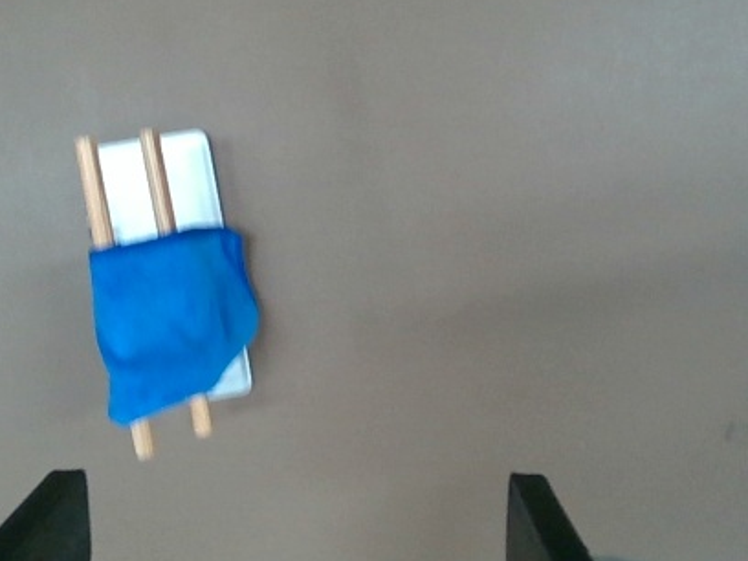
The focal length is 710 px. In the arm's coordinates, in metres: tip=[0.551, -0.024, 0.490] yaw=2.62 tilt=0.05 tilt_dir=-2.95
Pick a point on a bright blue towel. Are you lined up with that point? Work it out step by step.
Bright blue towel: at (176, 314)
Where the gripper would land: (314, 284)
Offset right in the picture ≈ -0.106 m
Offset up in the picture ≈ -0.009 m
Picture right, in the arm's axes = (cos(yaw), sin(yaw)) = (cos(2.62), sin(2.62)) = (-0.867, 0.498)
Picture up, in the arm's axes = (-sin(yaw), cos(yaw)) = (-0.498, -0.867)
Move = offset right × picture right + offset up × picture up = -0.106 × (-0.867, 0.498) + (-0.009) × (-0.498, -0.867) = (0.096, -0.045) m
New position = tip + move = (0.551, -0.024) + (0.096, -0.045) = (0.647, -0.069) m
Length of the move = √(0.096² + (-0.045)²) = 0.106 m
Lined up (within 0.02 m)? 0.106 ≥ 0.02, so no
